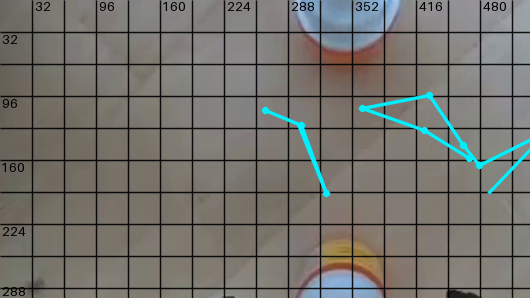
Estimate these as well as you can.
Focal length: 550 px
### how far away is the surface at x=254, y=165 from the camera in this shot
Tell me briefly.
Approximately 131 millimetres.

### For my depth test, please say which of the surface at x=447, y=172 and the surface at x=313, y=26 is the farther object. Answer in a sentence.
The surface at x=447, y=172 is further away.

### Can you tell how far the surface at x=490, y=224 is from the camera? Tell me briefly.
Approximately 124 millimetres.

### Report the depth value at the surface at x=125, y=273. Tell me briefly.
Approximately 138 millimetres.

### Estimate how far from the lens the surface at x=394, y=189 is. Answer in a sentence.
It's roughly 127 millimetres from the lens.

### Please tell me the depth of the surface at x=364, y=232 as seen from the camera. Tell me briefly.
Roughly 128 millimetres from the viewpoint.

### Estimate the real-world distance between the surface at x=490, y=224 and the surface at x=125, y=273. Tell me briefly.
approx 90 millimetres

